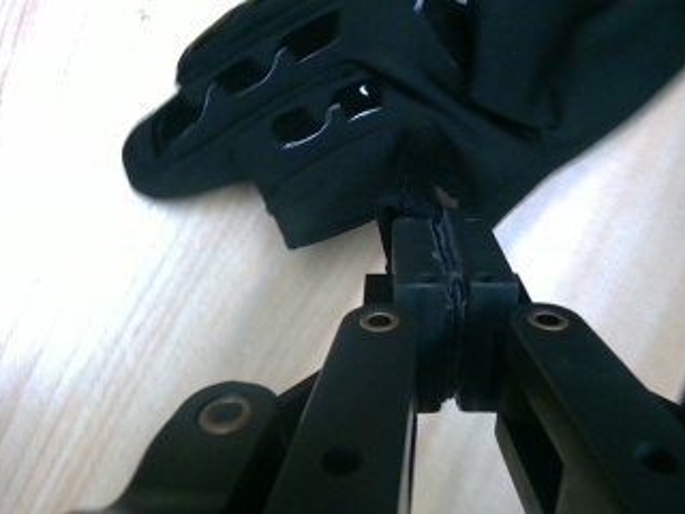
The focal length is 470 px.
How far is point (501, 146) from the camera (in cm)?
14.7
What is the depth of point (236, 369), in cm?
15.1
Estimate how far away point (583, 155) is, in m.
0.174
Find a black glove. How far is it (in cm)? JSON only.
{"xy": [510, 80], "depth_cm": 14.7}
